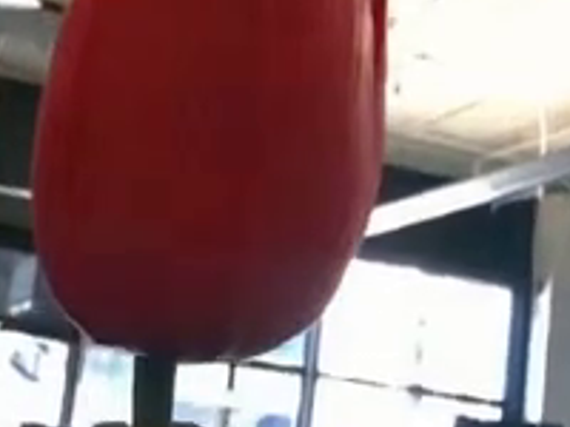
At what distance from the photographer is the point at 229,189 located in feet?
0.31

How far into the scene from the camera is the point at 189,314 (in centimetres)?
9.6

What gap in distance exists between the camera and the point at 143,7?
0.307ft

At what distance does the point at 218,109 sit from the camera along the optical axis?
0.09 meters

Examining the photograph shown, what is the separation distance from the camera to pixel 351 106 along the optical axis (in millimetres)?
99

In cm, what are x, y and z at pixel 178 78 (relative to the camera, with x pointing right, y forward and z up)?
(-1.1, 9.4, 1.3)

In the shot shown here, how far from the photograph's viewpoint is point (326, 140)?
97 mm

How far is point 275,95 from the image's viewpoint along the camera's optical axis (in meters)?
0.10

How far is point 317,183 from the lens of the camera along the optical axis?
0.10m

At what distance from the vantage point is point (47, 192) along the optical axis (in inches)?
3.78

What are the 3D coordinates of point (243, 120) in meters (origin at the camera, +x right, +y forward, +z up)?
(-0.004, 0.095, 0.009)
